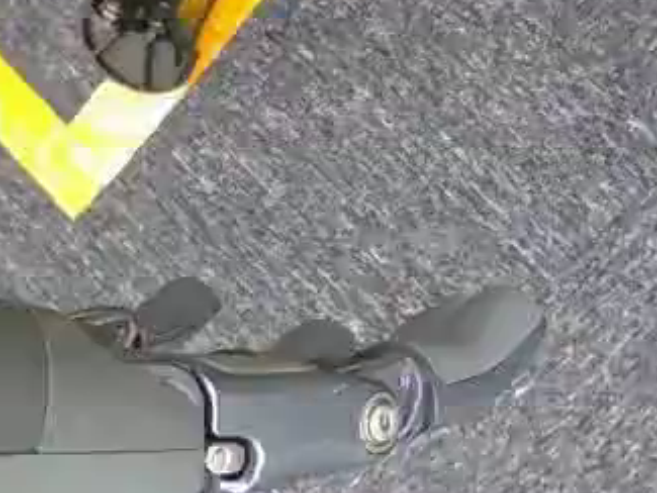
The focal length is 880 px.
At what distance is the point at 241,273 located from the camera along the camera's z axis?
2.434 feet

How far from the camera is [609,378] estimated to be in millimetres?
669

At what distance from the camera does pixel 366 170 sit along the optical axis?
2.260ft

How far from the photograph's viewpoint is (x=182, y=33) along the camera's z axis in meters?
0.689

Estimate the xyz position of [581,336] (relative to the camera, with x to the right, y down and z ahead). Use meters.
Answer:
(0.190, 0.068, 0.668)

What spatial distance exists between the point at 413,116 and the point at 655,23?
7.16 inches

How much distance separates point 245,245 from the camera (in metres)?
0.735

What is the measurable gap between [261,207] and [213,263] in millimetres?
69

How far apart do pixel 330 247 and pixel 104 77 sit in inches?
9.63

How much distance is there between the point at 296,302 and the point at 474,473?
20.1cm

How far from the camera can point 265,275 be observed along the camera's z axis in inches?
28.95

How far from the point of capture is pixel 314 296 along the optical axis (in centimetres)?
72.7

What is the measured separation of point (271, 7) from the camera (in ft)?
2.235

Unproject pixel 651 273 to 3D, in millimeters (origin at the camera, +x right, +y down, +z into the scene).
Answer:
(234, 20, 642)

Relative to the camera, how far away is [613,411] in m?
0.673

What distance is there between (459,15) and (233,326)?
1.048 ft

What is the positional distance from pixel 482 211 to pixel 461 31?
13.5 centimetres

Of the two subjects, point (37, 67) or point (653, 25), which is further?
point (37, 67)

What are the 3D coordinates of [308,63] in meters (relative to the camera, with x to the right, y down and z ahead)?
(-0.016, -0.144, 0.683)
